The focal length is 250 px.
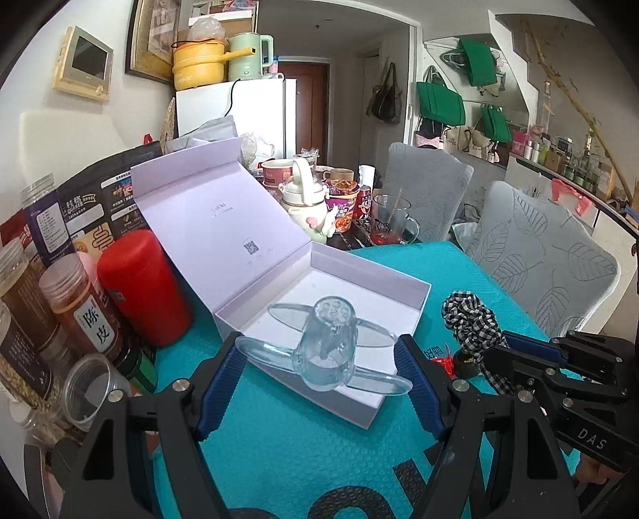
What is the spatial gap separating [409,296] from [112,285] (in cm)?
42.5

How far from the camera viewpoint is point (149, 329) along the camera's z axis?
0.275 meters

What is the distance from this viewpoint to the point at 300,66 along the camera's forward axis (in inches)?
110.09

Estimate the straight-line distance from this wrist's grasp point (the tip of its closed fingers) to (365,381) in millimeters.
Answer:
47

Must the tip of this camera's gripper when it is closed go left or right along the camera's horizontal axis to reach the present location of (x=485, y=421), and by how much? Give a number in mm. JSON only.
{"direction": "right", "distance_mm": 55}

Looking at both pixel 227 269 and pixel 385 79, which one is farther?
pixel 385 79

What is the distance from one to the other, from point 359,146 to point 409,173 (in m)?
2.369

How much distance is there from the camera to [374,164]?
8.292 ft

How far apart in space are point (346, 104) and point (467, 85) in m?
1.826

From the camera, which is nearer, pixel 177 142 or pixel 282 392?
pixel 282 392

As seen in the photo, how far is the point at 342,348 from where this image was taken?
0.288 ft

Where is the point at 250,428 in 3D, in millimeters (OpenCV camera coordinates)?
(-74, 174, 222)

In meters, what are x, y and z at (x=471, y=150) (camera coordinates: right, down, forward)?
(1.510, -1.179, 1.852)

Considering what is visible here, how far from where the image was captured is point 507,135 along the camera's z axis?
1.598 m

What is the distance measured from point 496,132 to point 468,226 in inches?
42.30

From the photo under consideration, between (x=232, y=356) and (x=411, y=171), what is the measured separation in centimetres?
98.5

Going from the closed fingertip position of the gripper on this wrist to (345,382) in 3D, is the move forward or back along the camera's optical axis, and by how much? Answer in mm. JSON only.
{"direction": "back", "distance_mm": 42}

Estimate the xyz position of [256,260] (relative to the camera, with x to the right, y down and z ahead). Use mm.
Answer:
(-89, -14, 352)

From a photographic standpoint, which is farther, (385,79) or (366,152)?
(366,152)

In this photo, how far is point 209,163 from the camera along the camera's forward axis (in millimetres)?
375

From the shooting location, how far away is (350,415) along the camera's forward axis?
0.224 m

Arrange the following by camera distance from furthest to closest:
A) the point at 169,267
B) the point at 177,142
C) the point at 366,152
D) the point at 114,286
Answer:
the point at 366,152 → the point at 177,142 → the point at 169,267 → the point at 114,286

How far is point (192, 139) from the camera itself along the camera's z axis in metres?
0.484

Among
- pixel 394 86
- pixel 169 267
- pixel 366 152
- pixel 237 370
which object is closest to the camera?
pixel 237 370

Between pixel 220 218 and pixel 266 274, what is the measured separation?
11.3cm

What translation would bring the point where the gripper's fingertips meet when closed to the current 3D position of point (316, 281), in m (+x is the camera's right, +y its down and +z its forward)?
(-0.002, -0.015, 0.295)

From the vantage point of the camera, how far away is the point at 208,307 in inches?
11.14
